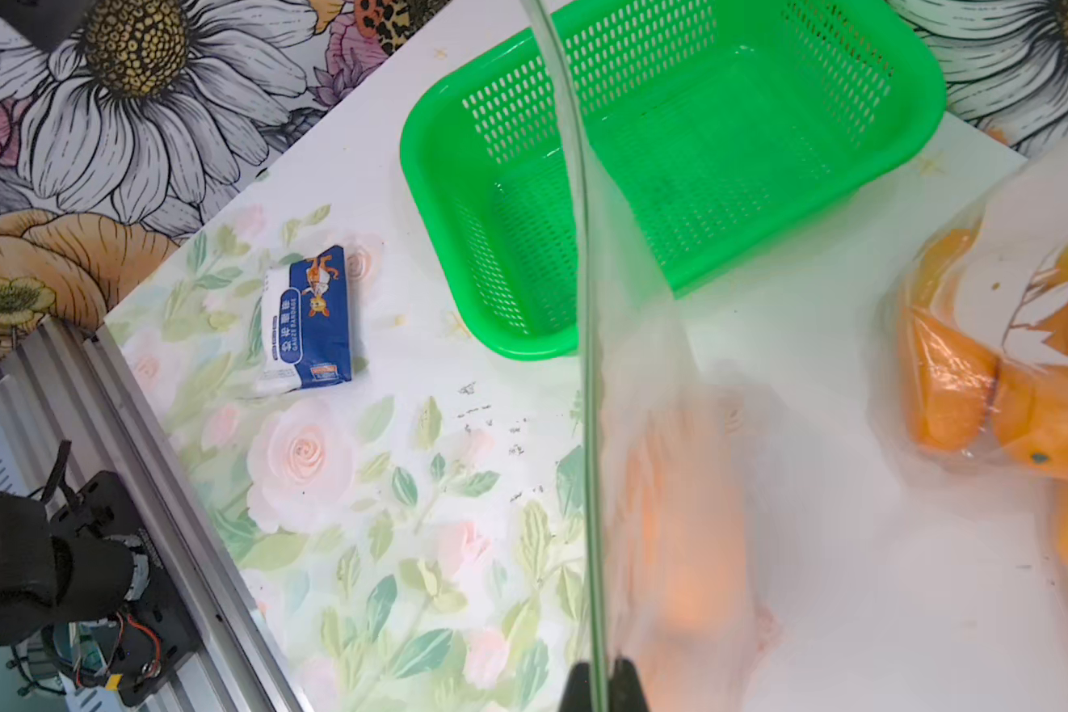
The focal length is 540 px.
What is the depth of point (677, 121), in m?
0.504
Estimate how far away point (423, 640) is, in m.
0.413
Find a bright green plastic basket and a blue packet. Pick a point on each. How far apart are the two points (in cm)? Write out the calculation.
Bright green plastic basket: pixel (757, 83), depth ≈ 50.0 cm
Blue packet: pixel (304, 305), depth ≈ 48.4 cm
Difference across the image ≈ 45.2 cm
Depth difference = 50.0 − 48.4 = 1.6 cm
Straight-line distance = √(difference across the image² + depth difference²) = √(45.2² + 1.6²) = 45.2 cm
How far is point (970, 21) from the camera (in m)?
0.413
